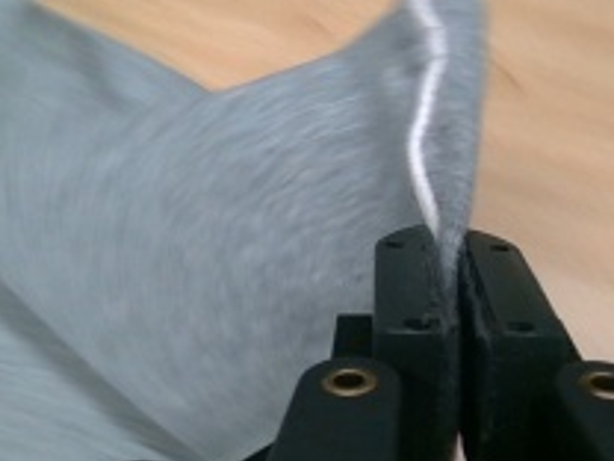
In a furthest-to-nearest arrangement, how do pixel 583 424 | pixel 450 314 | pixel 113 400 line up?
pixel 113 400 → pixel 450 314 → pixel 583 424

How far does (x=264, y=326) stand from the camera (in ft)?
0.487

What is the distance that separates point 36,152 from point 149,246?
5.2 centimetres

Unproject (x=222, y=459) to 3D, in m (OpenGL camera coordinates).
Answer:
(-0.017, -0.048, -0.135)

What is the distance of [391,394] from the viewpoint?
0.070 meters

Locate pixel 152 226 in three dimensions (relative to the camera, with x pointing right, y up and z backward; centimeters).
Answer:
(-3.9, 0.1, -17.2)

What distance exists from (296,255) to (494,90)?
9.2 centimetres

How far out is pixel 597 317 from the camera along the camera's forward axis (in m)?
0.157

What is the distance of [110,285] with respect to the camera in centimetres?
16.7

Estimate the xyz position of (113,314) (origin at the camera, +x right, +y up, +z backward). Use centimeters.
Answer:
(-4.6, -2.1, -16.2)

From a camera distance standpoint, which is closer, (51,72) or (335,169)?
(335,169)

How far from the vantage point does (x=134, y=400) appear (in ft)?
0.487

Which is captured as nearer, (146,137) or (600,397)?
(600,397)

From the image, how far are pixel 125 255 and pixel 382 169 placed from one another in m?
0.069

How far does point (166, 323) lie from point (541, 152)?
11.7 cm

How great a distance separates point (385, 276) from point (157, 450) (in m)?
0.074

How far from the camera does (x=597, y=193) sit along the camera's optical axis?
6.98 inches

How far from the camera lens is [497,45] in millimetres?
212

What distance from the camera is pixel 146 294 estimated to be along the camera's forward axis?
0.532ft

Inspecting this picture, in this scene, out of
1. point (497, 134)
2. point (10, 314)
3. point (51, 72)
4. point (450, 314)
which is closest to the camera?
point (450, 314)

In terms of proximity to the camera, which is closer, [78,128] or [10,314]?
[10,314]

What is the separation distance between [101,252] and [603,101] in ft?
0.509

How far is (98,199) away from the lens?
18.0 cm
